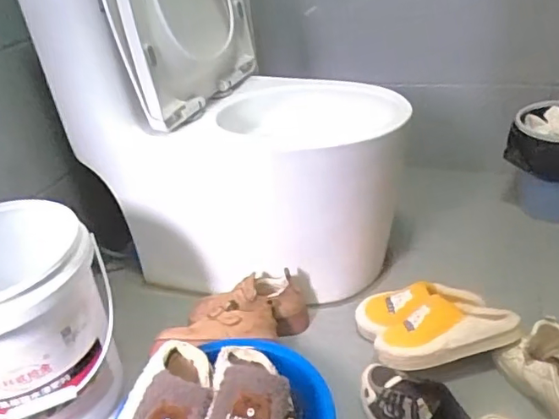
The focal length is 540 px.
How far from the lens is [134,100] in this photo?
3.338ft

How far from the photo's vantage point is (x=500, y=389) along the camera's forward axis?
90.0 cm

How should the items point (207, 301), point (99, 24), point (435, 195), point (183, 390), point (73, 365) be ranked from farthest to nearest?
point (435, 195) → point (207, 301) → point (99, 24) → point (73, 365) → point (183, 390)

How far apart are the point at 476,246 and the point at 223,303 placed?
2.148 ft

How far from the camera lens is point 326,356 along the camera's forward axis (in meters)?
1.02

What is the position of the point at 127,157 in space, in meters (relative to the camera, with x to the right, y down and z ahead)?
(-0.301, -0.103, 1.083)

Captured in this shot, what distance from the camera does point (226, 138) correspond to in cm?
104.0

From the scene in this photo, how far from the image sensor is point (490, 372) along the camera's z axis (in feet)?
3.06

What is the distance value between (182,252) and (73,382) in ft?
1.17

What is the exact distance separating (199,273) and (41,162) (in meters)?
0.40

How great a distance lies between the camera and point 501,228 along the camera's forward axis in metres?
1.31

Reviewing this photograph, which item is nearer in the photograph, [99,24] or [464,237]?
[99,24]

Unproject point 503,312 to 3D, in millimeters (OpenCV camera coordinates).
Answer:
(394, 182, 937)

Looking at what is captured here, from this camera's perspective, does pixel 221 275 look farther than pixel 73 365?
Yes

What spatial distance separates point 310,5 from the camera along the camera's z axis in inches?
64.87

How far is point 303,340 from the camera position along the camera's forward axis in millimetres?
1073

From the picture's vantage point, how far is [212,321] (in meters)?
0.99

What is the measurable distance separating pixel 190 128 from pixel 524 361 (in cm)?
72.9

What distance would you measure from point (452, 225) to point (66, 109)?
0.92 meters

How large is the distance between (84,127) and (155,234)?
0.26m

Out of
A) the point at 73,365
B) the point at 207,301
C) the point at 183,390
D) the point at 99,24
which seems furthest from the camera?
the point at 207,301

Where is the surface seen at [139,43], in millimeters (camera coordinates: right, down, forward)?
(-240, -285, 937)

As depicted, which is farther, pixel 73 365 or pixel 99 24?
pixel 99 24
